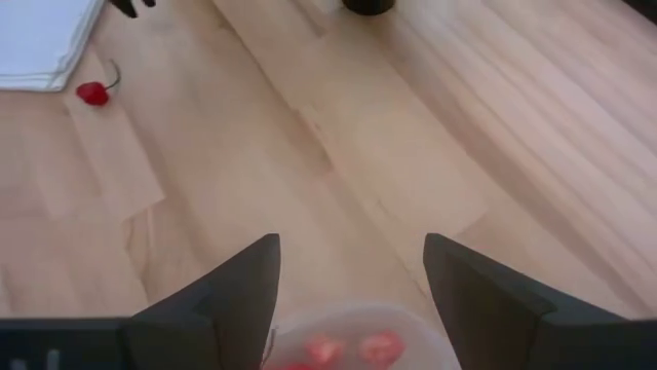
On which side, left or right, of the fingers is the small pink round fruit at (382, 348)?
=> right
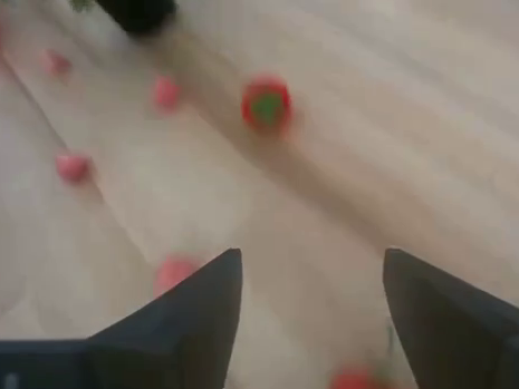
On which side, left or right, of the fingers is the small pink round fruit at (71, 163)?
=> left
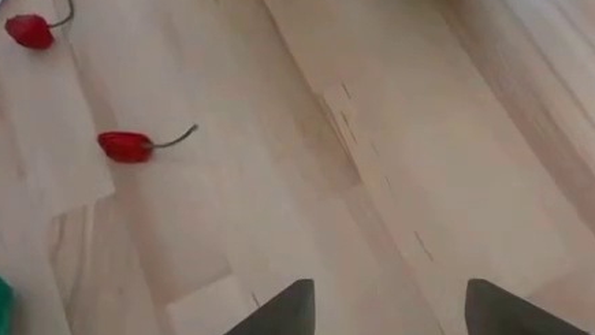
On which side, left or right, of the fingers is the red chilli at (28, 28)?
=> left
